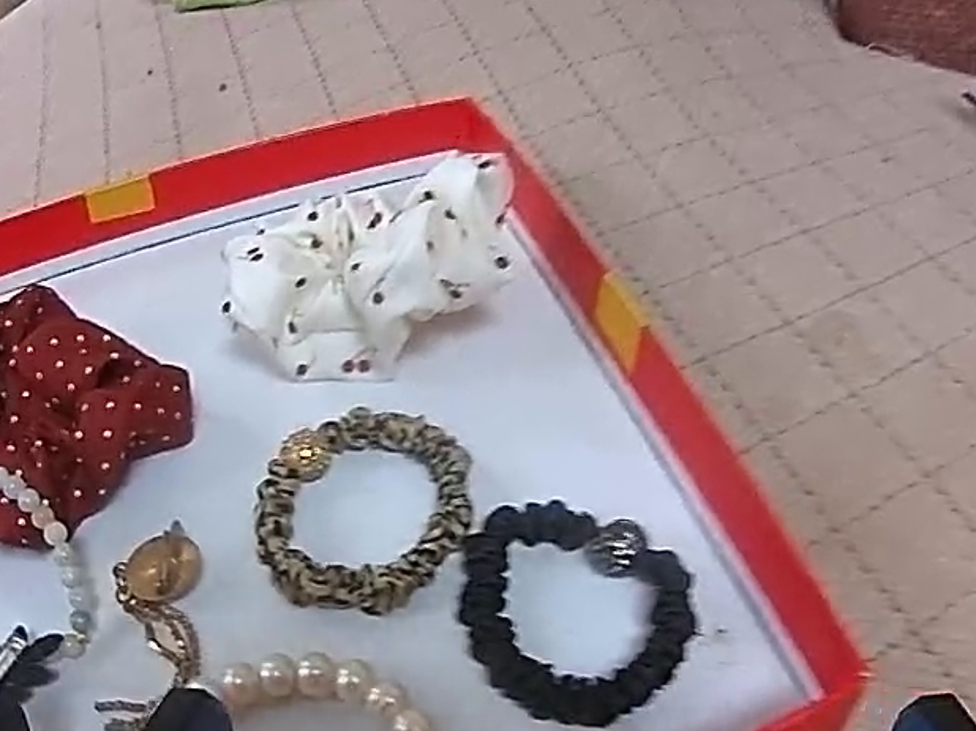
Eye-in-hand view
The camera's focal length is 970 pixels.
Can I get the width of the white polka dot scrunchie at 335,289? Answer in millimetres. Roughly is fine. 80 millimetres
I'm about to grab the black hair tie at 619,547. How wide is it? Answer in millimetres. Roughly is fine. 53 millimetres
